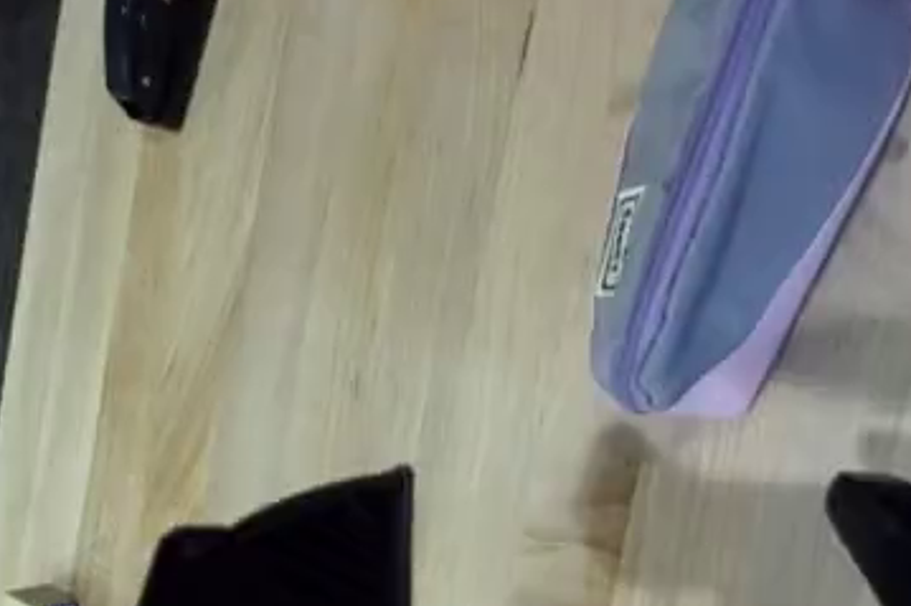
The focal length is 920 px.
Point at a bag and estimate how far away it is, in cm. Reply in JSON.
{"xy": [795, 31], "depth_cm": 29.9}
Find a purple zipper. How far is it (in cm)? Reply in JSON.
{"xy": [729, 84], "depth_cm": 30.2}
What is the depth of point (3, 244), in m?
1.897
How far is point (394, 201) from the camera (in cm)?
44.9
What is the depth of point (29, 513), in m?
0.573
